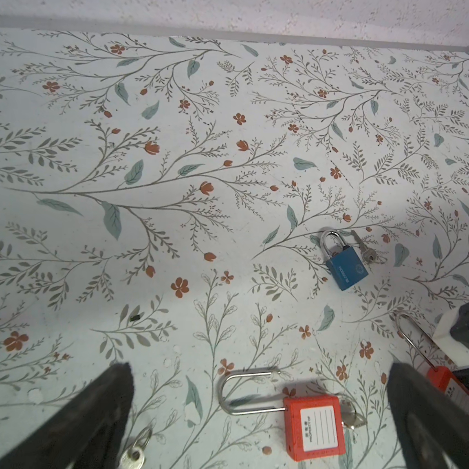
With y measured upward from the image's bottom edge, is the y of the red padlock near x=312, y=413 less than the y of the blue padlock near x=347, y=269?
Yes
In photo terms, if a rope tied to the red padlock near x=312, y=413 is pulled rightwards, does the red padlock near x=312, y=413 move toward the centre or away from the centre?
Away from the centre
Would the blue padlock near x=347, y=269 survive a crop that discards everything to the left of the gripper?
Yes
